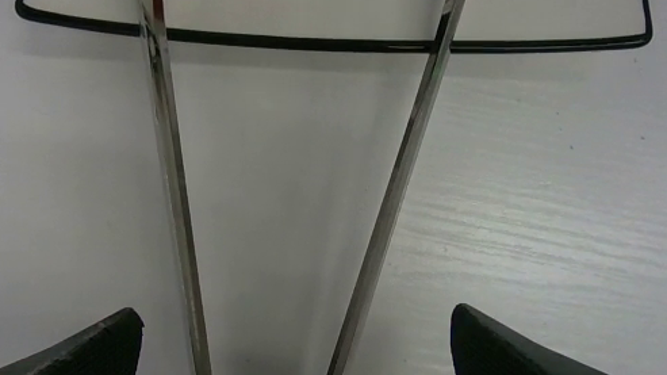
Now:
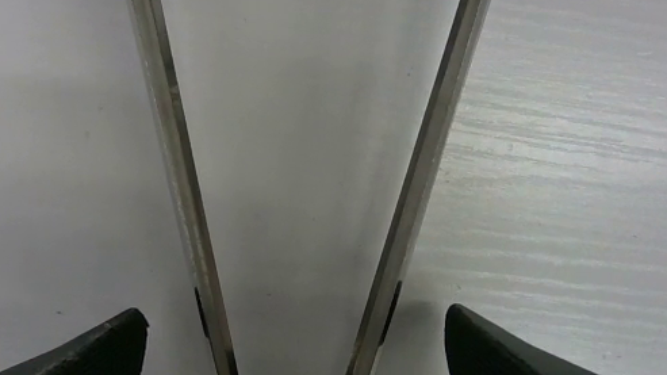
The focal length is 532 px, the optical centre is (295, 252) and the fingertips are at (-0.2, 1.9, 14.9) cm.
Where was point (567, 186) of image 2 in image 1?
[490, 281]
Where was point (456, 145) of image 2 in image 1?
[402, 246]
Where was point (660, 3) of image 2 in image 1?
[554, 147]
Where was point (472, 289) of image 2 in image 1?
[415, 362]
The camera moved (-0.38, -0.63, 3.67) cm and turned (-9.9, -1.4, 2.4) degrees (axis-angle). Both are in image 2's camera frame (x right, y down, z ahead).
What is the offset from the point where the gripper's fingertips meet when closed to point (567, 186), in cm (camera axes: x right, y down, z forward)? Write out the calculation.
Match in image 1: (490, 281)
Lens distortion: small
Without the rotation = (490, 281) rotated by (9.9, 1.4, -2.4) degrees = (505, 180)
Parallax in x = 505 - 567 = -62 px
Pixels from centre = 505 - 295 = 210 px
Depth = (focal length · move right - pixels from centre · move ahead) / parallax = (532 · (-0.38) - 210 · 3.67) / (-62) = (-202.16 - 770.7) / (-62) = -972.86 / (-62) = 15.7 cm
Right of the camera = (x - centre x) · depth / focal length = (567 - 295) · 15.7 / 532 = 8.0 cm
Down from the camera = (y - centre y) · depth / focal length = (186 - 252) · 15.7 / 532 = -1.9 cm
From the fingertips = (right, down, depth) - fingertips = (8.0, -1.9, 15.7) - (-0.2, 1.9, 14.9) = (8.2, -3.8, 0.8) cm
Between the fingers? no
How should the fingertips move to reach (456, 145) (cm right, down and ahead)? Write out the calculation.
Match in image 1: (402, 246)
Lens distortion: small
Without the rotation = (402, 246) rotated by (9.9, 1.4, -2.4) degrees = (415, 148)
Parallax in x = 415 - 456 = -41 px
Pixels from centre = 415 - 295 = 120 px
Depth = (focal length · move right - pixels from centre · move ahead) / parallax = (532 · (-0.38) - 120 · 3.67) / (-41) = (-202.16 - 440.4) / (-41) = -642.56 / (-41) = 15.7 cm
Right of the camera = (x - centre x) · depth / focal length = (456 - 295) · 15.7 / 532 = 4.8 cm
Down from the camera = (y - centre y) · depth / focal length = (145 - 252) · 15.7 / 532 = -3.2 cm
From the fingertips = (right, down, depth) - fingertips = (4.8, -3.2, 15.7) - (-0.2, 1.9, 14.9) = (5.0, -5.1, 0.8) cm
Between the fingers? no
